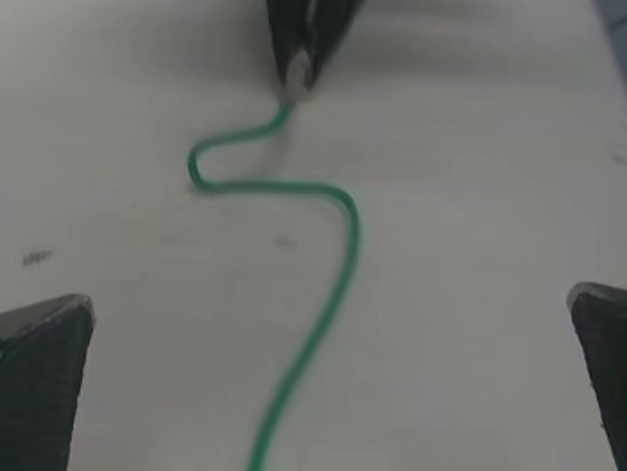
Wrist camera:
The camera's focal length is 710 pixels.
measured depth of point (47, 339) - 83 mm
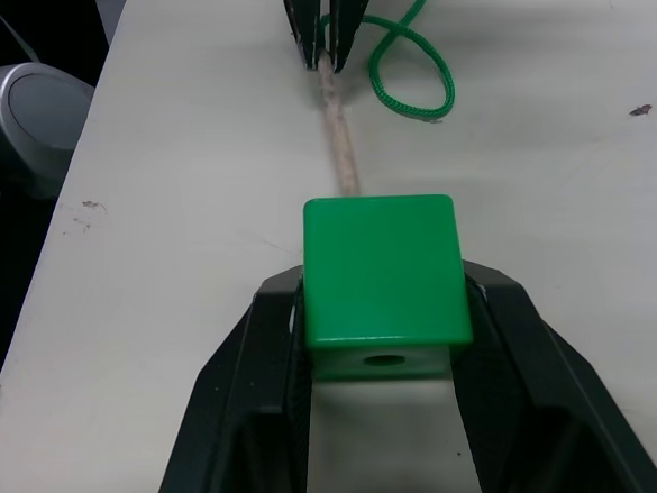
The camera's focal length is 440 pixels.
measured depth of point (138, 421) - 93 mm
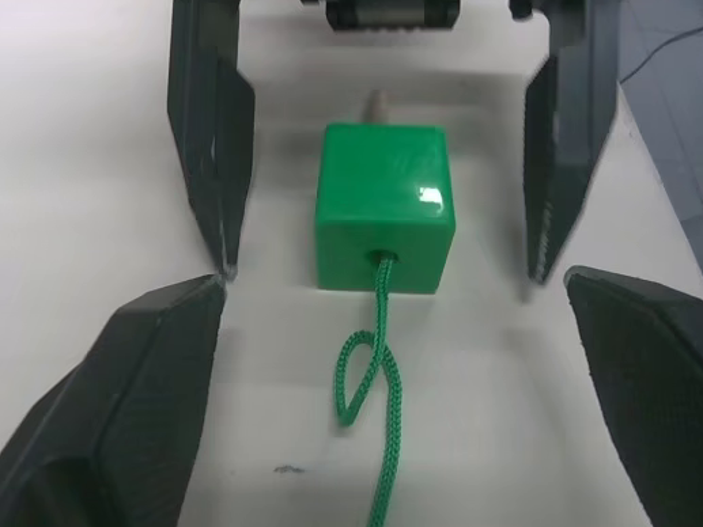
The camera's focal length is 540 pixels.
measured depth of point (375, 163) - 115 mm
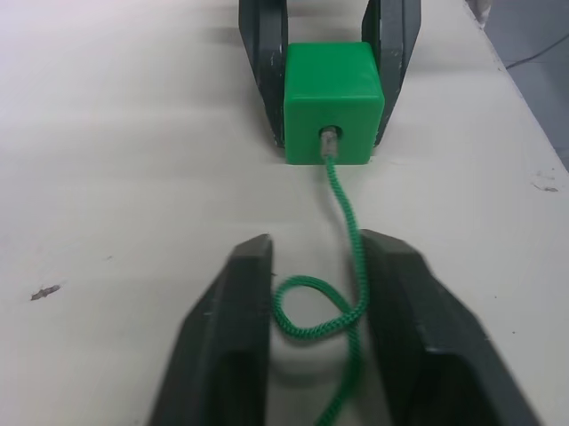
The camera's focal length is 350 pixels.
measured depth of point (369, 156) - 116 mm
